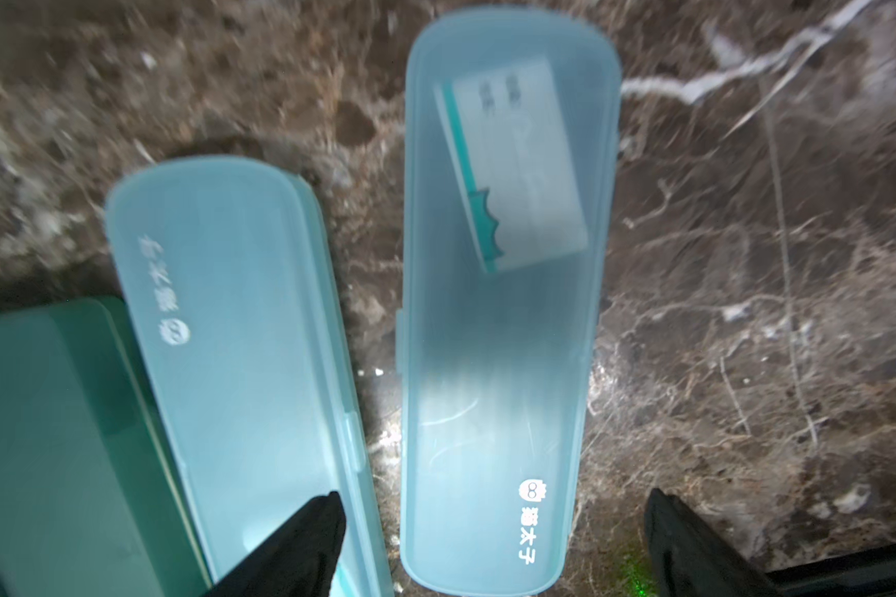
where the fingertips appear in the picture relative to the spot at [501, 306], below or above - below
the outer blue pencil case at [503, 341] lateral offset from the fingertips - right by 0.5 cm
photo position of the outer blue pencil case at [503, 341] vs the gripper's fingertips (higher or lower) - higher
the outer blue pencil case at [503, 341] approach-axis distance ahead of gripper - 5.9 cm
